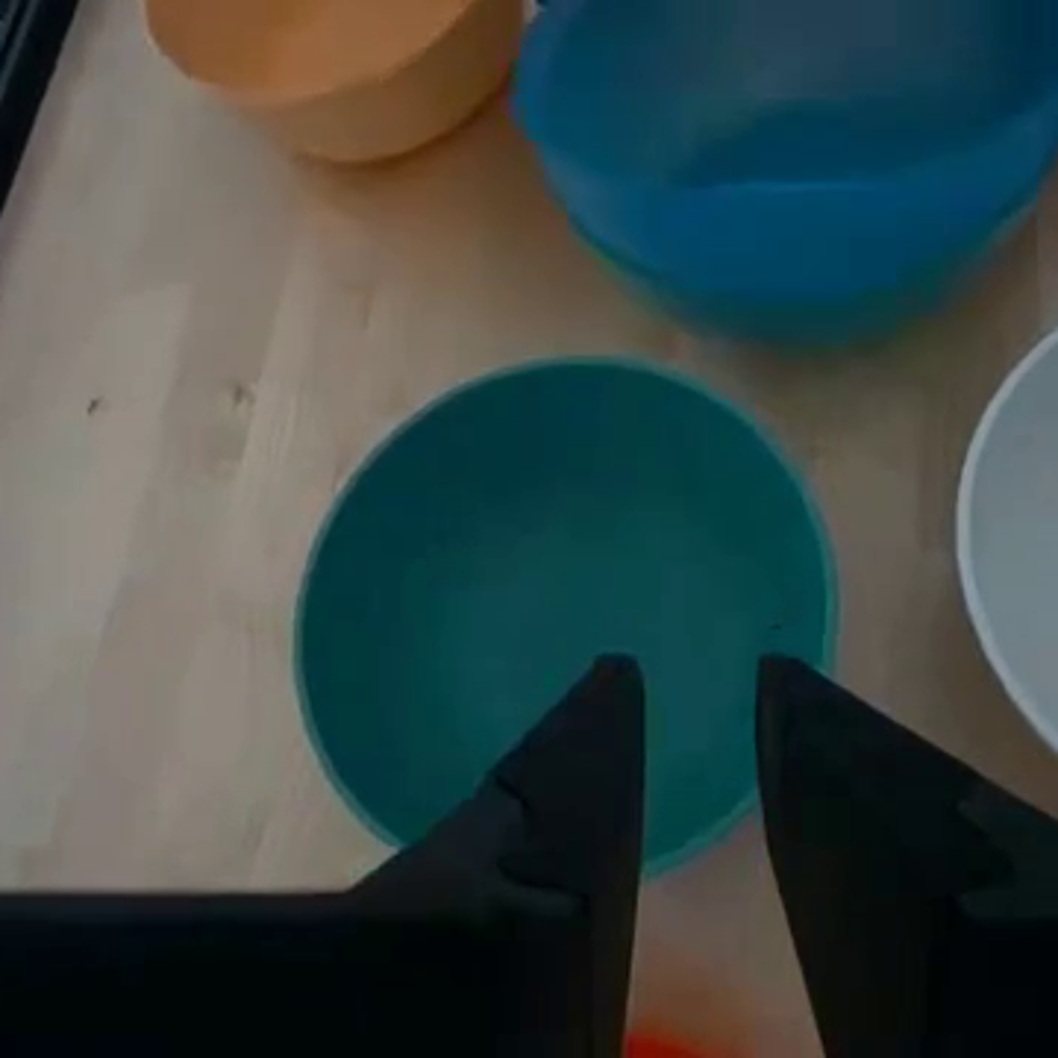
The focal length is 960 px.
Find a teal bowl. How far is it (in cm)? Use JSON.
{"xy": [553, 589], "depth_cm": 32.2}
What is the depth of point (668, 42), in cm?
34.0
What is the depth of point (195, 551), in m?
0.377
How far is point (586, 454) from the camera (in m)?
0.304
